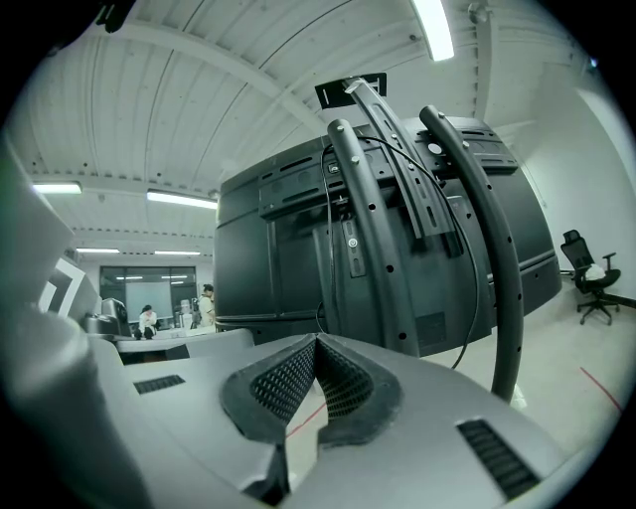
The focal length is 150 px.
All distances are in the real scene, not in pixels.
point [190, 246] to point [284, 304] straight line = 182.9 in
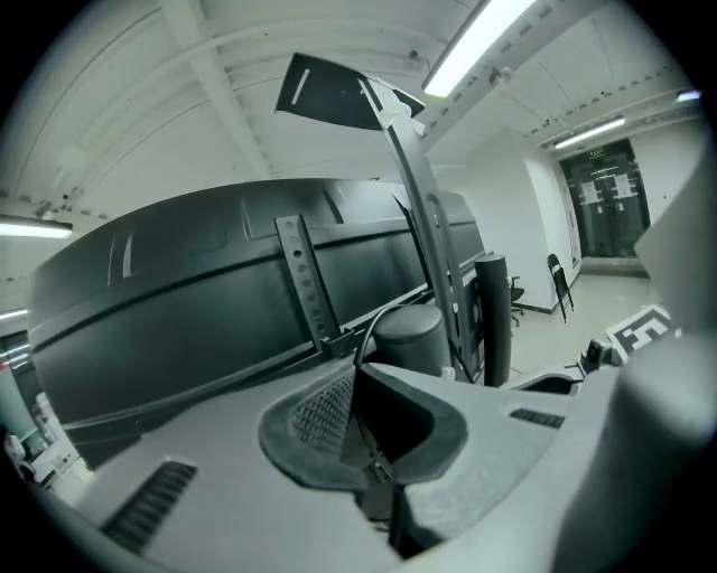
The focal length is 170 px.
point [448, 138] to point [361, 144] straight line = 45.4 in
